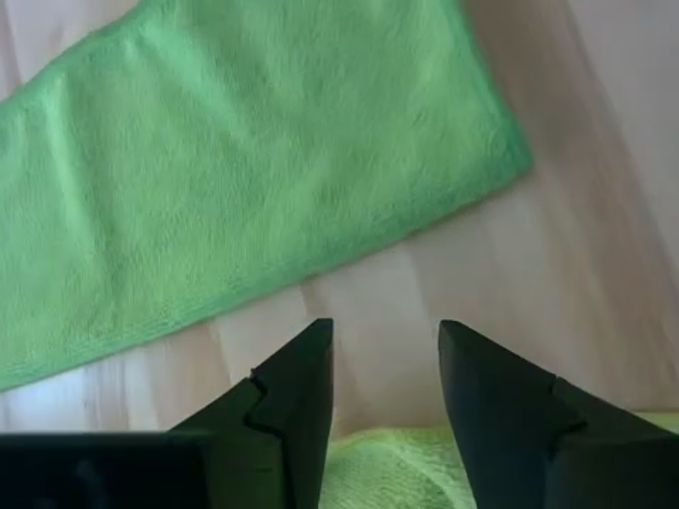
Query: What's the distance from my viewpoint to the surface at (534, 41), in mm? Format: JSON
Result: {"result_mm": 157}
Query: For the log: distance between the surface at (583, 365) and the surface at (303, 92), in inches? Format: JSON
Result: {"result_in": 5.7}
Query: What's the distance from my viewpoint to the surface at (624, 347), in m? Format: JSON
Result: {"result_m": 0.142}
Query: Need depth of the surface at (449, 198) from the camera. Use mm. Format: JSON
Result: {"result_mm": 164}
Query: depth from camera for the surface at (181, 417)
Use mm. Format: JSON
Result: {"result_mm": 202}
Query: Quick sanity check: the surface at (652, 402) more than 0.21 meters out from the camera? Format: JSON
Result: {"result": false}
